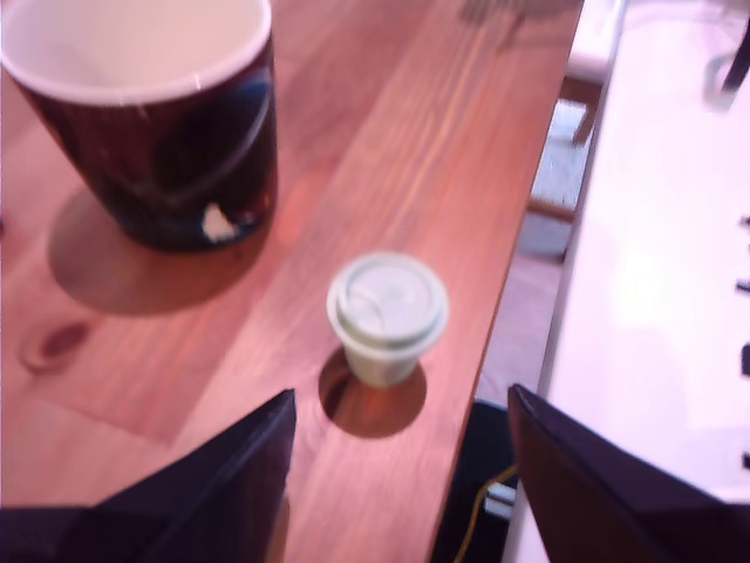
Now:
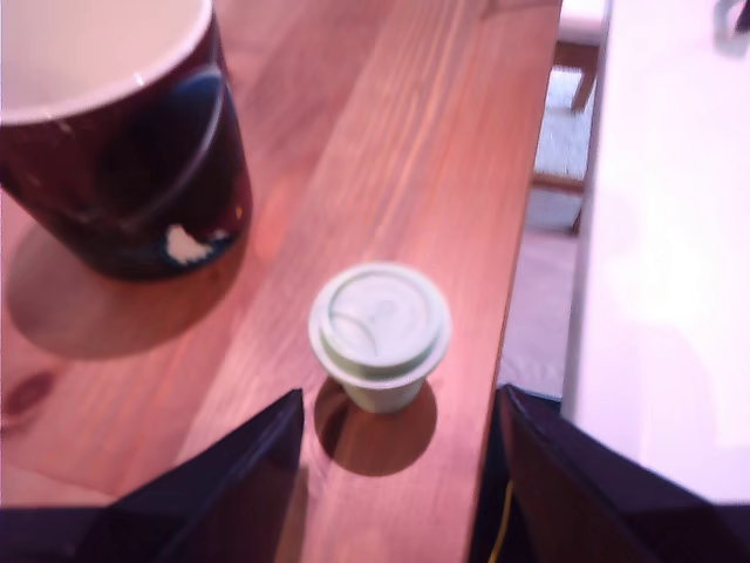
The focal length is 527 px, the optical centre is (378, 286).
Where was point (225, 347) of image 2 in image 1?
[244, 318]
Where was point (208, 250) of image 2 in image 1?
[236, 231]
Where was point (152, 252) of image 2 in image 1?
[189, 227]
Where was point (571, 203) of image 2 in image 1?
[561, 232]
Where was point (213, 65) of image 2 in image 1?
[266, 70]
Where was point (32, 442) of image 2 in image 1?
[66, 382]
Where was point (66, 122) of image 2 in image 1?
[143, 106]
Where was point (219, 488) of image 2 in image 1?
on the gripper
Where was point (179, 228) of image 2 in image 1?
[216, 208]
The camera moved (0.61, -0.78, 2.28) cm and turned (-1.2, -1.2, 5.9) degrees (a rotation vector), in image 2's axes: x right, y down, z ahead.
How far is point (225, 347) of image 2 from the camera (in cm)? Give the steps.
Same point in image 1: (244, 318)
Lens distortion: small
Corrected for the turn = (244, 318) rotated by (1.2, 1.2, -5.9) degrees = (259, 320)
Disparity in x = 259 - 225 = 34 px
Pixels from centre = 259 - 378 = -119 px
Depth = (focal length · move right - pixels from centre · move ahead) / disparity = (527 · 0.61 - (-119) · 2.28) / 34 = (321.47 - (-271.32)) / 34 = 592.79 / 34 = 17.4 cm
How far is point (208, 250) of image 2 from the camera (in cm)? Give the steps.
Same point in image 1: (236, 231)
Lens distortion: small
Corrected for the turn = (236, 231) rotated by (1.2, 1.2, -5.9) degrees = (242, 234)
Disparity in x = 242 - 208 = 34 px
Pixels from centre = 242 - 378 = -136 px
Depth = (focal length · move right - pixels from centre · move ahead) / disparity = (527 · 0.61 - (-136) · 2.28) / 34 = (321.47 - (-310.08)) / 34 = 631.55 / 34 = 18.6 cm
